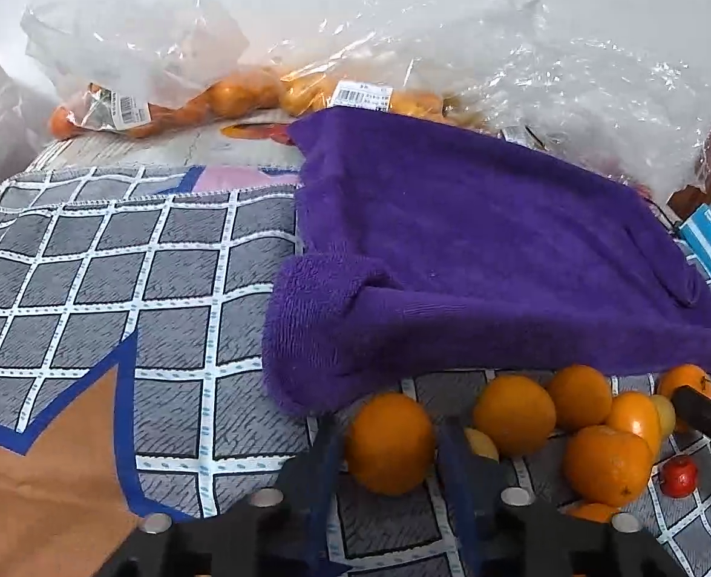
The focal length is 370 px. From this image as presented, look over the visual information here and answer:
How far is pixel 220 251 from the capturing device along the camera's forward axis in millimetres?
185

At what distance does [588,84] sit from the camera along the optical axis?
282 millimetres

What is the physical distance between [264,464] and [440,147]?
26.5 centimetres

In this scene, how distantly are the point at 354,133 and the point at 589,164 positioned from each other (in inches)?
10.70

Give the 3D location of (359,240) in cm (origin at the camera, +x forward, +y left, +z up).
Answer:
(18.2, -0.2, 2.4)

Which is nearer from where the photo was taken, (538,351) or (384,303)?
(384,303)

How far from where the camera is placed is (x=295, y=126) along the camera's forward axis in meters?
0.27

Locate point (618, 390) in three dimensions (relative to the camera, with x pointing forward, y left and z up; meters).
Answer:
(0.167, -0.149, -0.054)

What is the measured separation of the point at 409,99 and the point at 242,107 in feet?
0.51

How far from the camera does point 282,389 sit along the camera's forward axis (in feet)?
0.40

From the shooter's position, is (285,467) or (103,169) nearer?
(285,467)

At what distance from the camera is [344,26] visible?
0.29 m

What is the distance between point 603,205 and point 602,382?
264mm

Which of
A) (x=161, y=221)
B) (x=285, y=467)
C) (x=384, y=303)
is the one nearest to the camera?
(x=285, y=467)

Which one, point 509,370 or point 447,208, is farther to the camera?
point 447,208

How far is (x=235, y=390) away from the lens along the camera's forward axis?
0.432 feet

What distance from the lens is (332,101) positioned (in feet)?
1.05

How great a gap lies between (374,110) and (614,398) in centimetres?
25.7

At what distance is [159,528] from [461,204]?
25.5 centimetres

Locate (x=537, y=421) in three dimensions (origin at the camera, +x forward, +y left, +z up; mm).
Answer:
(120, -67, -49)

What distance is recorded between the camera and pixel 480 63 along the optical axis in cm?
32.2

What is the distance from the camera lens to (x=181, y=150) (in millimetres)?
257

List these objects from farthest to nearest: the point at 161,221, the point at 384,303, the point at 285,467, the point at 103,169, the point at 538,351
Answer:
1. the point at 103,169
2. the point at 161,221
3. the point at 538,351
4. the point at 384,303
5. the point at 285,467
